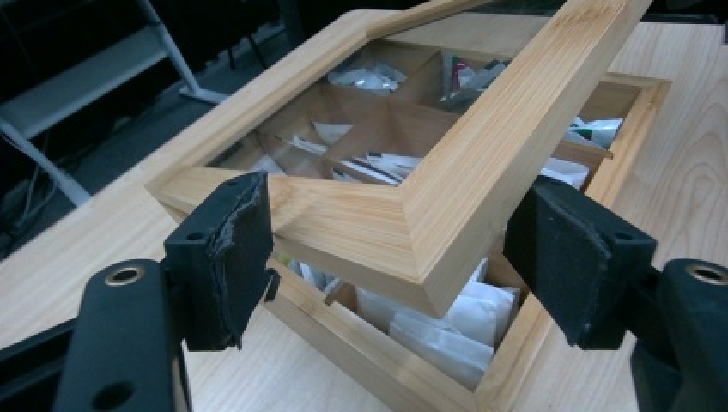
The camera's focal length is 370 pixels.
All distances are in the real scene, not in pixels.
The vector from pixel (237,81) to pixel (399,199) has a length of 2.18 m.
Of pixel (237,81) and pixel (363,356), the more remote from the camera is pixel (237,81).
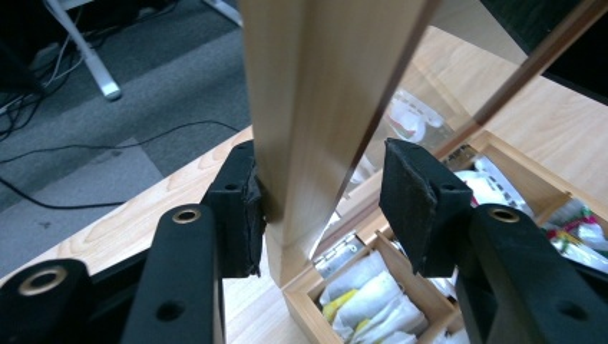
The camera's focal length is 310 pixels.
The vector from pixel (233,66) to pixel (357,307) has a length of 1.51 m.
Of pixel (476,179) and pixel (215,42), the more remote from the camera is pixel (215,42).
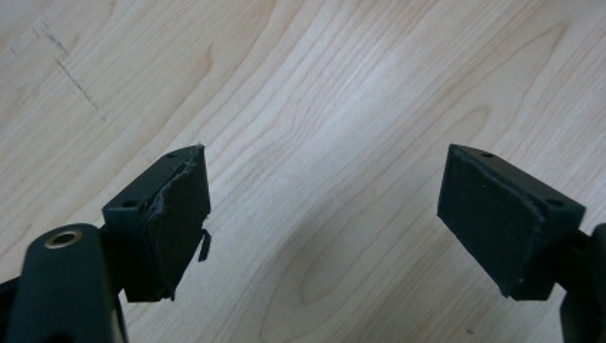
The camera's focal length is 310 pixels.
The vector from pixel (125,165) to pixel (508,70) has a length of 0.18 m.
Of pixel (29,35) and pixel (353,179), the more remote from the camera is pixel (29,35).
